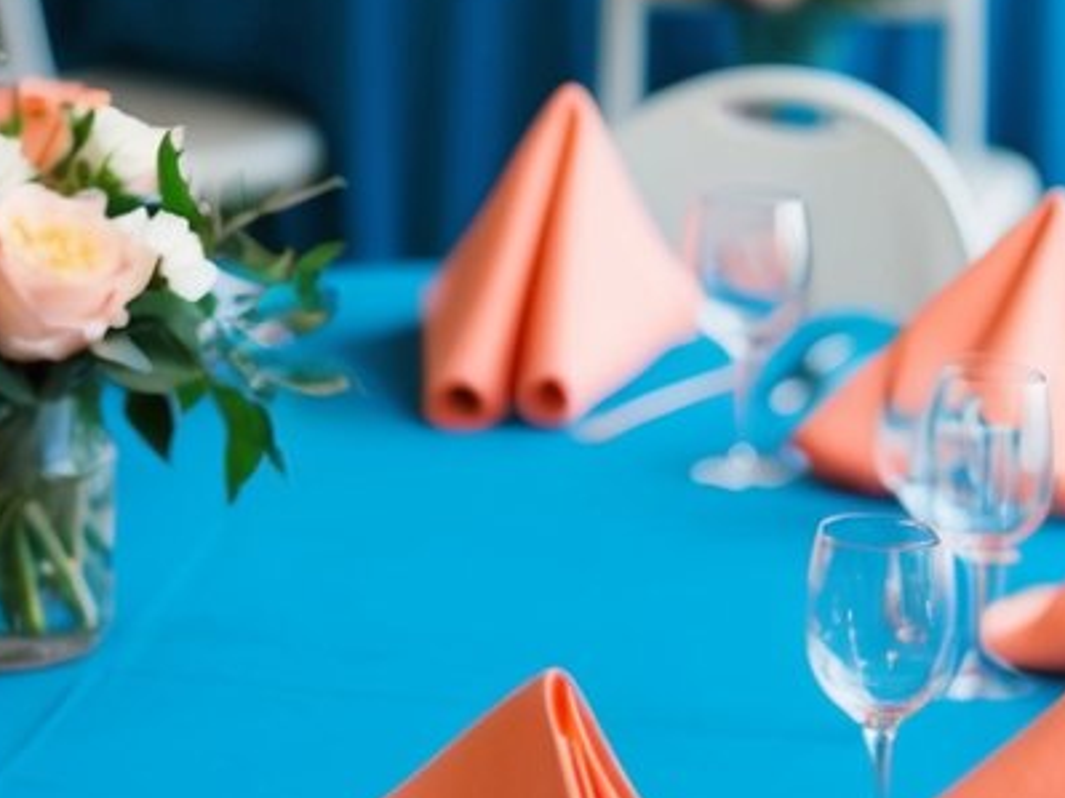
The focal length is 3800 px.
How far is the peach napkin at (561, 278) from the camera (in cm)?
268.8
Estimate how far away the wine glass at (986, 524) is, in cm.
206.6
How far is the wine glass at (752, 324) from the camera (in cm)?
245.1
